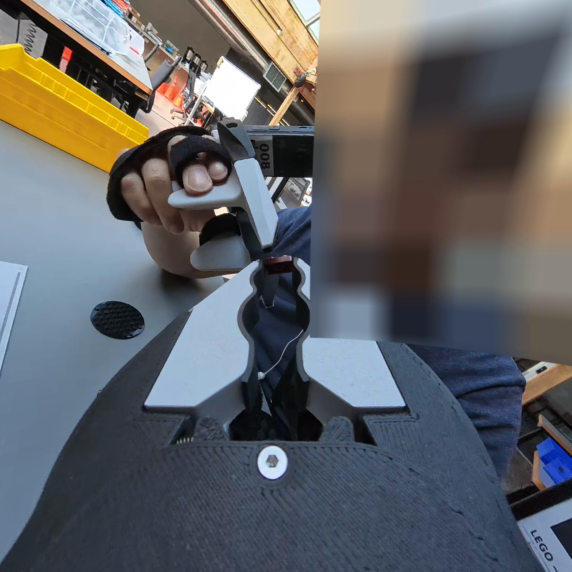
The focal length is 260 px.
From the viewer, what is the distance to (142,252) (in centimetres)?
47.6

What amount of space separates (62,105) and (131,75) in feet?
4.183

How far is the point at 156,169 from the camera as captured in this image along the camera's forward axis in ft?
0.622

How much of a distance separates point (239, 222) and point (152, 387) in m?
0.158

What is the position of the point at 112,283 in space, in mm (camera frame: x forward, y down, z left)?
(379, -4, 263)

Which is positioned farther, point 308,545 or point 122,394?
point 122,394

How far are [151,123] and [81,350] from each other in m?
5.405

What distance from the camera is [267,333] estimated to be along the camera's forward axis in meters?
0.457

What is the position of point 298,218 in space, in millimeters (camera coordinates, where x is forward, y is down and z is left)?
(509, -135, -24)

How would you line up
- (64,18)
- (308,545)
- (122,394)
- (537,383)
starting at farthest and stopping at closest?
(537,383)
(64,18)
(122,394)
(308,545)

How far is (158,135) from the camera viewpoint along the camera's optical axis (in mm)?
192

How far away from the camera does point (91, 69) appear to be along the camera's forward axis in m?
1.386

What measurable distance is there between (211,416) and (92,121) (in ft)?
2.353

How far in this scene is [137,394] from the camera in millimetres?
66

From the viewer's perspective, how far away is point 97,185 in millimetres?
543

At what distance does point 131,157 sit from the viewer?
19.4cm

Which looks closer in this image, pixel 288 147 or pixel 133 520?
pixel 133 520

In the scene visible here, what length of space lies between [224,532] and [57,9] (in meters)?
2.369

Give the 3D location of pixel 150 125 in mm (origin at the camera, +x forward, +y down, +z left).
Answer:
(4208, -2684, 2283)

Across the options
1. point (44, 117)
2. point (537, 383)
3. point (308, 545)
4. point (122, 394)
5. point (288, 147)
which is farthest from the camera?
point (537, 383)

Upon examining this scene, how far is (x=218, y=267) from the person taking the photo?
191 mm

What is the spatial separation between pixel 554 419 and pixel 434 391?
236.48 inches
